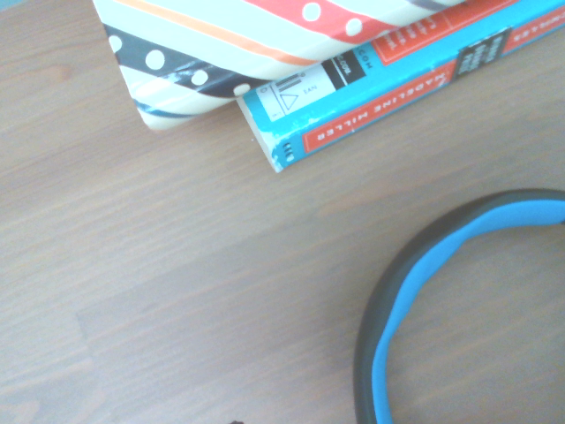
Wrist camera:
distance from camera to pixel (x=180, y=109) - 14.7 cm
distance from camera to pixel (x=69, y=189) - 21.0 cm
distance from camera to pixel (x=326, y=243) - 20.0 cm
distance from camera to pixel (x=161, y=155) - 21.0 cm
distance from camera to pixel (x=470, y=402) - 18.4 cm
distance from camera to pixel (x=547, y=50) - 20.8 cm
